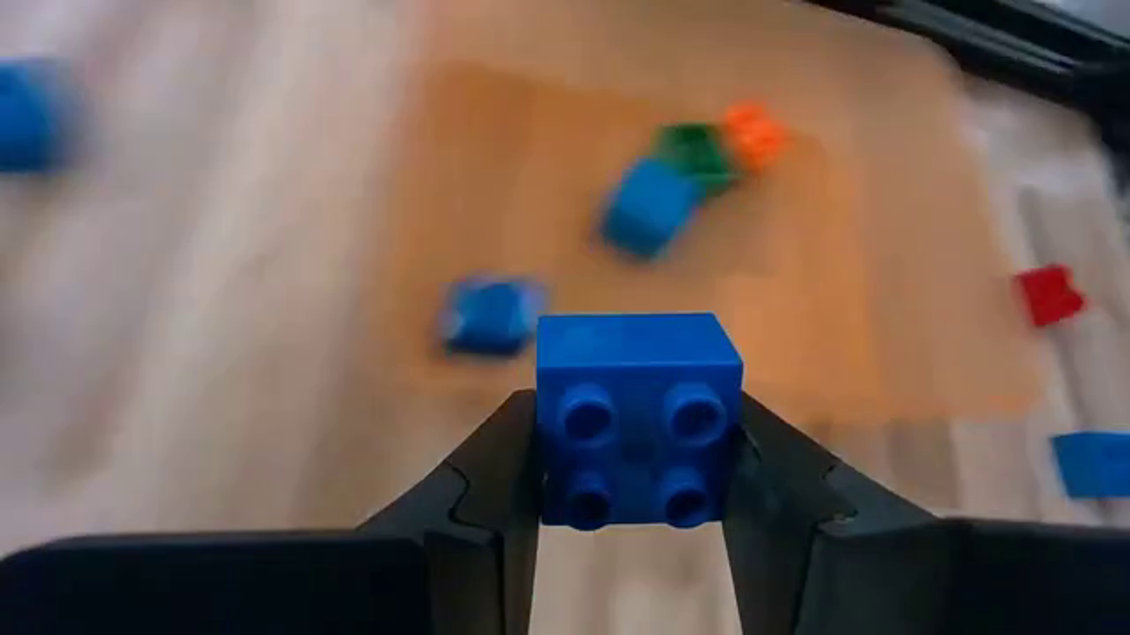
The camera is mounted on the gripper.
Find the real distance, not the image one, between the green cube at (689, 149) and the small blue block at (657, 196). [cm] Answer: About 5.0 cm apart.
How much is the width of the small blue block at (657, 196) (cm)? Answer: I'd put it at 3.4 cm.
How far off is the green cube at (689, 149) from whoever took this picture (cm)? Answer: Roughly 28.9 cm from the viewpoint.
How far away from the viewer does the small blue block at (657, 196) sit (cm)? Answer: The depth is 25.6 cm.
